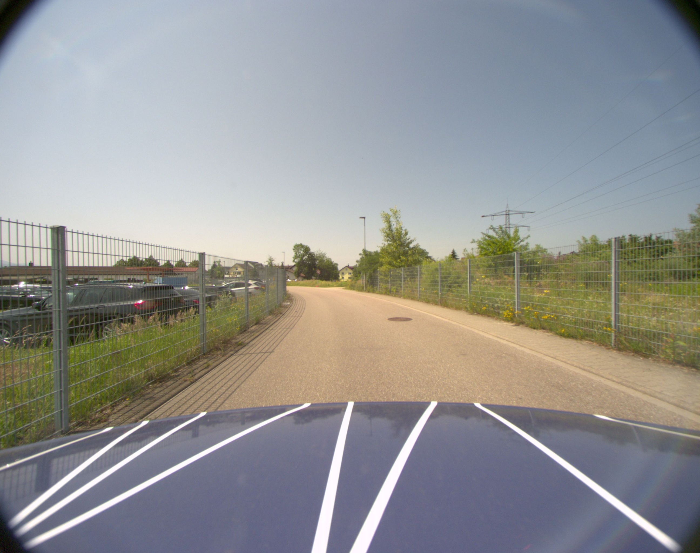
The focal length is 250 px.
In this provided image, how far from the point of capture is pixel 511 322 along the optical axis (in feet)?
22.9

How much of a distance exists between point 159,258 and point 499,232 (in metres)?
19.0

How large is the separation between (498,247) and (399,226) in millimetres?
7203

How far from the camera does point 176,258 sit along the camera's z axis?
4.25m

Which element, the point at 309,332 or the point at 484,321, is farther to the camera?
the point at 484,321

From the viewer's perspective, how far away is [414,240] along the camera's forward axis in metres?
20.1

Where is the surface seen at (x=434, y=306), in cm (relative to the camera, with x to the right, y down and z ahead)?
(422, 135, 1241)

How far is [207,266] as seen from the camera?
17.1ft

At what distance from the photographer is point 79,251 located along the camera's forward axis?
2676 mm

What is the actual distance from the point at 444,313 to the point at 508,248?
32.3ft

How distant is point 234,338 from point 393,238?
16.7 meters

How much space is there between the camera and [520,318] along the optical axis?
6.77 metres

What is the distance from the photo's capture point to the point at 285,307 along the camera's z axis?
13.6 metres

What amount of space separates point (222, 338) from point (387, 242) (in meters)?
16.6

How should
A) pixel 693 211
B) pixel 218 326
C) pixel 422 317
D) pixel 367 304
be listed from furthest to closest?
1. pixel 693 211
2. pixel 367 304
3. pixel 422 317
4. pixel 218 326

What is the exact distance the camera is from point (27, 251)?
2.27 metres

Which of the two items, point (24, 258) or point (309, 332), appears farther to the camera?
point (309, 332)

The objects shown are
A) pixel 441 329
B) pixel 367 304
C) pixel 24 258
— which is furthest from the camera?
pixel 367 304

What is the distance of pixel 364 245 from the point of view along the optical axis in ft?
82.0

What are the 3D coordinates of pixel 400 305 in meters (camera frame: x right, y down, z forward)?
(2.73, 1.46, 13.59)

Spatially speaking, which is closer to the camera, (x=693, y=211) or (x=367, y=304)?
(x=367, y=304)

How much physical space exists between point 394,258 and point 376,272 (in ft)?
9.77

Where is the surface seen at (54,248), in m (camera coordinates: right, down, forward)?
(-2.93, -0.30, 2.42)
